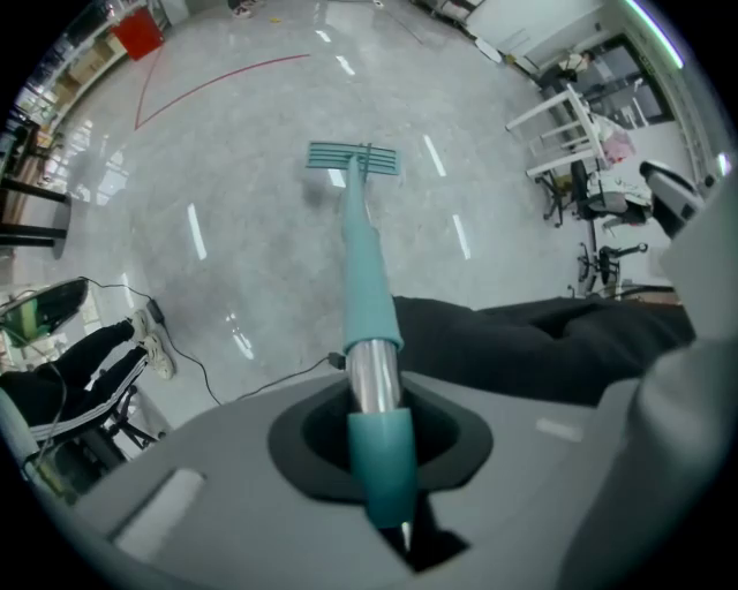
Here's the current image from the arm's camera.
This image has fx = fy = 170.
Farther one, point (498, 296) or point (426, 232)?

point (498, 296)

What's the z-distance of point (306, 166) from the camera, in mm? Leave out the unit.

511

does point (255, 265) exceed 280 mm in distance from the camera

Yes.

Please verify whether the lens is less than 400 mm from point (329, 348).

No.

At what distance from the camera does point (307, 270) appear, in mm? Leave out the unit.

669

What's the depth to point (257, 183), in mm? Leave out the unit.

566

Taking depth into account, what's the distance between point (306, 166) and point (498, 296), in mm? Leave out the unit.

1312

